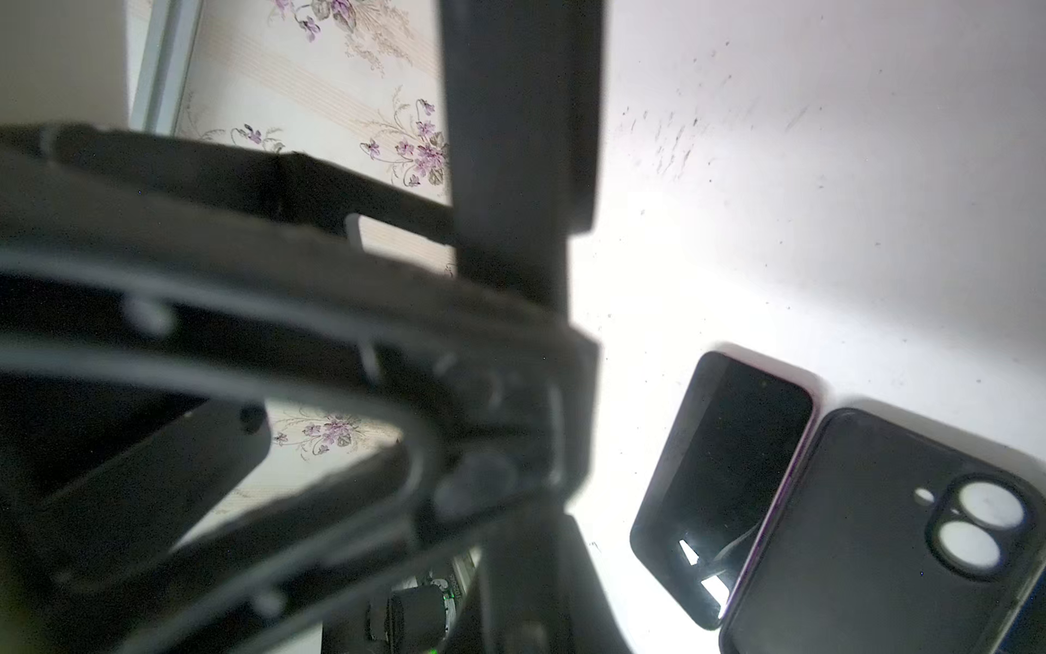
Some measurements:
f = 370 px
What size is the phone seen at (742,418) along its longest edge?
Roughly 14.6 cm at its longest.
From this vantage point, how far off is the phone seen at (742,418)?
Roughly 22.4 cm from the viewpoint.
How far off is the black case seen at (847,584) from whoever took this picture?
Maybe 17.6 cm.
